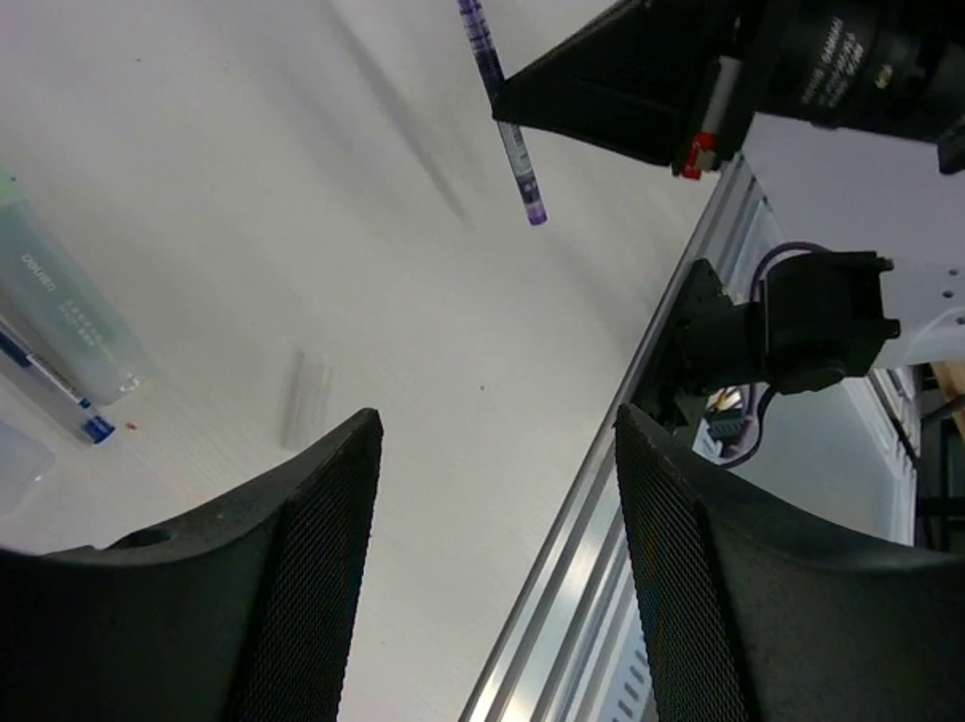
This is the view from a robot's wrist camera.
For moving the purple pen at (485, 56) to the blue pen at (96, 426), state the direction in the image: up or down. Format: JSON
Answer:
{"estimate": "down"}
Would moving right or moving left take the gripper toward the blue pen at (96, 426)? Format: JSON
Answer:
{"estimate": "left"}
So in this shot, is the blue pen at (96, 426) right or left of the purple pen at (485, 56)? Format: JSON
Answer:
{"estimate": "left"}
